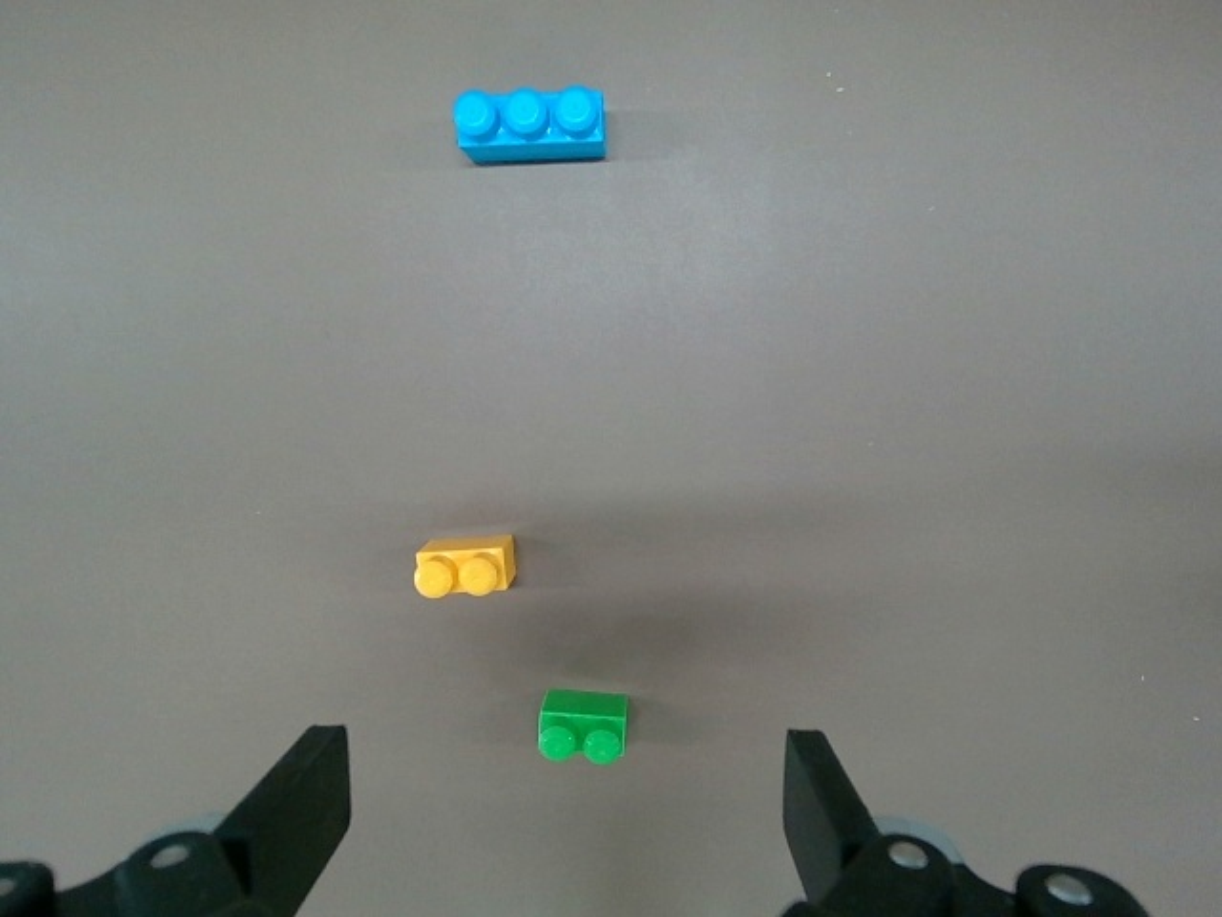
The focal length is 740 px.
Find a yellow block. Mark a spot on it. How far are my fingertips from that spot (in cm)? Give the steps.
Where the fingertips would meet: at (570, 746), depth ~ 16.4 cm
Yellow block: at (451, 564), depth ~ 51.7 cm
Forward = object depth - fingertip depth = 51.7 - 16.4 = 35.3 cm
Right of the fingertips ~ -10.5 cm
Down from the fingertips ~ 0.6 cm
Distance = sqrt(forward**2 + right**2 + down**2) = sqrt(35.3**2 + (-10.5)**2 + 0.6**2) = 36.8 cm
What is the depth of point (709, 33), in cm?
49.1
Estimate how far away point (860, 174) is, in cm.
50.2
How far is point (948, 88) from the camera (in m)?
0.491
